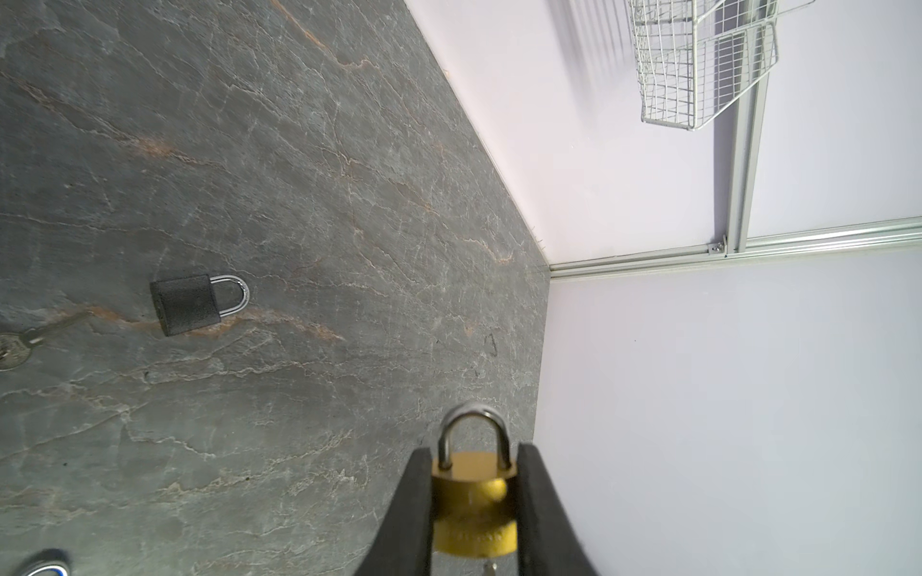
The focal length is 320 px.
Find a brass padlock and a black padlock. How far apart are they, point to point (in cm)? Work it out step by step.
Brass padlock: pixel (471, 503), depth ≈ 7.3 cm
Black padlock: pixel (192, 304), depth ≈ 20.5 cm
Difference in the image plane ≈ 17.9 cm
Depth difference = 20.5 − 7.3 = 13.2 cm
Total distance = √(difference in the image plane² + depth difference²) = √(17.9² + 13.2²) = 22.2 cm
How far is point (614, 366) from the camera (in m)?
0.708
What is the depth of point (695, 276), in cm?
71.9
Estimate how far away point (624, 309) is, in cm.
75.8
